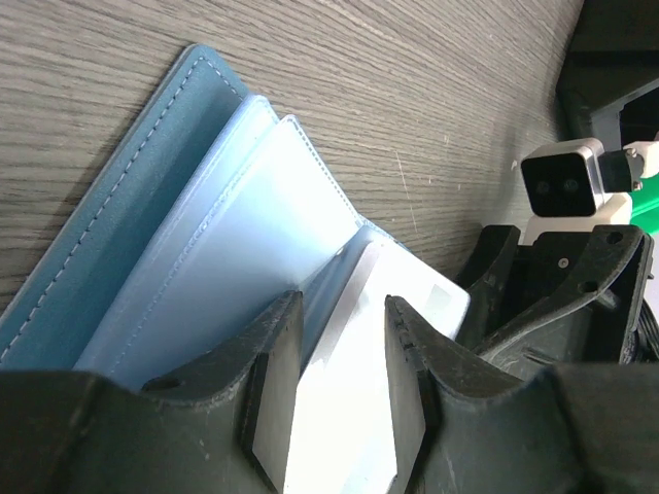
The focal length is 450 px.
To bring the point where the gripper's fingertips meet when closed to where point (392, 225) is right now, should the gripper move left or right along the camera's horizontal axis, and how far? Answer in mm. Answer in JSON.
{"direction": "right", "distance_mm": 24}

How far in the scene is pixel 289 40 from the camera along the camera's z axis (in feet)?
0.419

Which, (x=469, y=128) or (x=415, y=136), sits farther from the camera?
(x=469, y=128)

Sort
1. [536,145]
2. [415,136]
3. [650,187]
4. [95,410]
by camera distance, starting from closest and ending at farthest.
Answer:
[95,410], [415,136], [536,145], [650,187]

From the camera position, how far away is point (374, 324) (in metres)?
0.175

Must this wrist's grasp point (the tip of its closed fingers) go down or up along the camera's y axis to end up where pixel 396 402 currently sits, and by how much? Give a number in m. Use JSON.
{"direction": "down", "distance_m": 0.019}

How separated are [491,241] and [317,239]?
0.521 feet

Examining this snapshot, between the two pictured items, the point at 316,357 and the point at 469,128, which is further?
the point at 469,128

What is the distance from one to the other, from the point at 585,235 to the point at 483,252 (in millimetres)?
55

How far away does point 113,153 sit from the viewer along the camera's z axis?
0.098 m

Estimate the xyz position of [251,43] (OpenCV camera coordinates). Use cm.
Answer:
(-2.0, -5.4, 11.8)

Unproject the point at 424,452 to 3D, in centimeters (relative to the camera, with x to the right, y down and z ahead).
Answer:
(1.6, 3.3, 7.1)

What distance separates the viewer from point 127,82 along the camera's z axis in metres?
0.097

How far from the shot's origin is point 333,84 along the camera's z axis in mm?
145

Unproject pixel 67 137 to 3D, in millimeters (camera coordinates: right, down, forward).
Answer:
(-52, -22, 91)

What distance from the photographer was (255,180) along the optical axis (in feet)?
0.382

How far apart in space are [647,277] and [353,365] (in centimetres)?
14.9

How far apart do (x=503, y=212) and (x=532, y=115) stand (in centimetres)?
7.2

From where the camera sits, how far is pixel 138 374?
107 millimetres

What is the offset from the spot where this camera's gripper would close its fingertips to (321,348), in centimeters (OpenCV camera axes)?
(-0.6, 1.7, 0.6)

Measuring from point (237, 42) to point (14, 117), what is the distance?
54 mm

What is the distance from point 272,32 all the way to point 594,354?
195mm

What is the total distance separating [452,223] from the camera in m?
0.240

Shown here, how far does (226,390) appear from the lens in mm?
67

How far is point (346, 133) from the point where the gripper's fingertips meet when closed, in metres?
0.059

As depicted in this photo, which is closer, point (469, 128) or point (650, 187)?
point (469, 128)

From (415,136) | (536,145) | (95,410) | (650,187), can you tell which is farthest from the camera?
(650,187)
